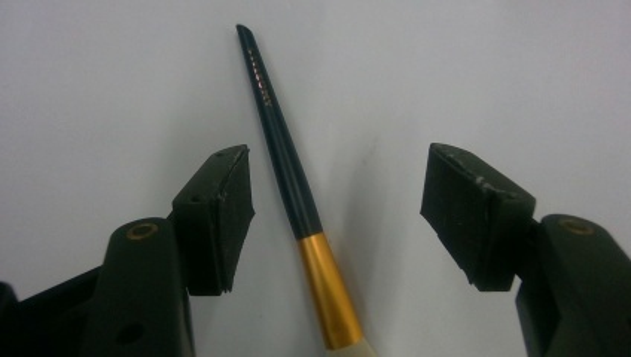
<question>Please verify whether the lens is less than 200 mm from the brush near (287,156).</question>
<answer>yes</answer>
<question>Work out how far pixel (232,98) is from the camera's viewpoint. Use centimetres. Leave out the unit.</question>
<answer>15.3</answer>
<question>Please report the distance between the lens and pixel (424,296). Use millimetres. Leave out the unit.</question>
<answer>141</answer>
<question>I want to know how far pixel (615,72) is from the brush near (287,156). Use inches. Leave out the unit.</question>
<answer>6.6</answer>
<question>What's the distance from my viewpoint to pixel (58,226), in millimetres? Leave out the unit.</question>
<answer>141</answer>
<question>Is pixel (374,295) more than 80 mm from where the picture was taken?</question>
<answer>yes</answer>
